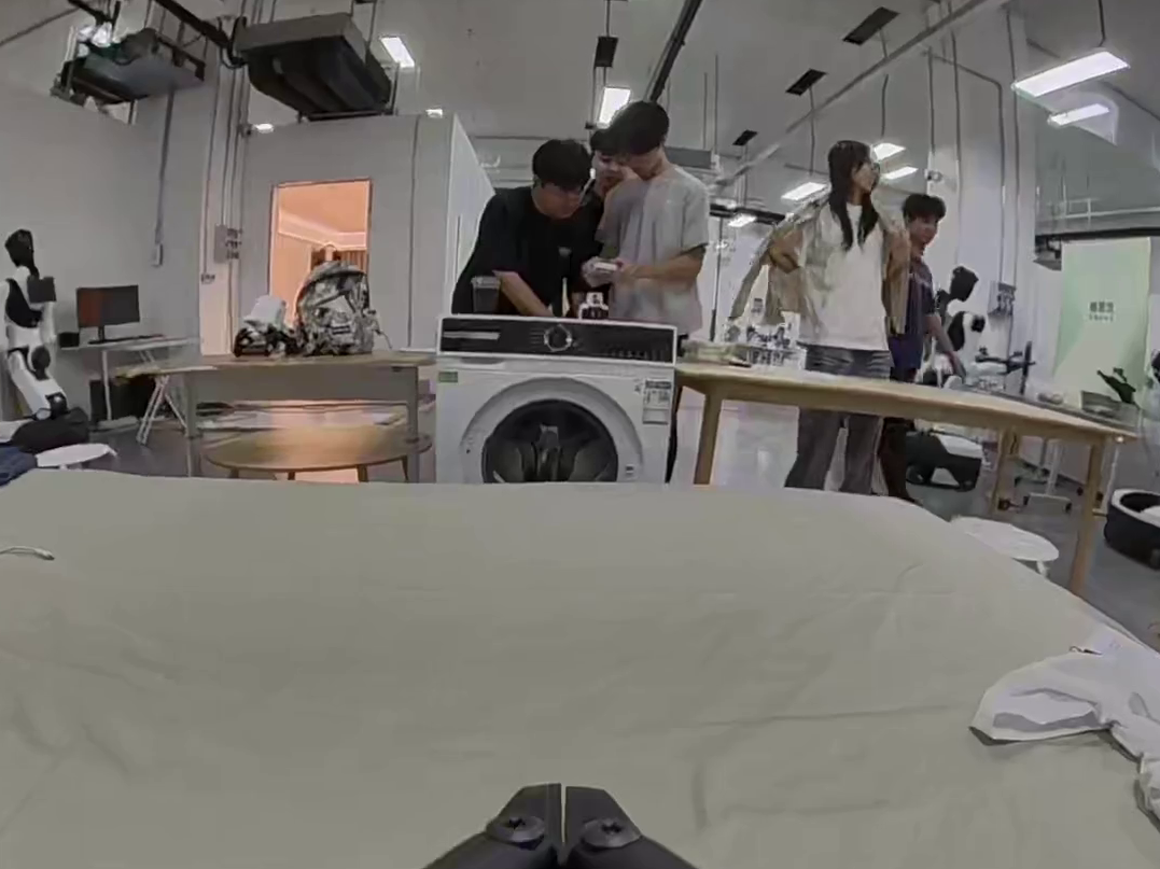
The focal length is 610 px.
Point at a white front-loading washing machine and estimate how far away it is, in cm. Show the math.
Position in the image: (543, 400)
Edges: (435, 398), (672, 399)
Span in pixels = √((672 - 435)² + (399 - 398)²) = 237 px
Actual span ≈ 58.3 cm
Distance from the camera = focal length · actual span / span in pixels = 610 · 58.3 / 237 = 150.1 cm
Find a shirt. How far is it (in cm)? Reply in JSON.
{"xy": [529, 244], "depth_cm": 195.0}
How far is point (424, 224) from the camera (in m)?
5.76
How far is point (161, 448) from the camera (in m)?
3.87
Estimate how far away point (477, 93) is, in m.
7.30
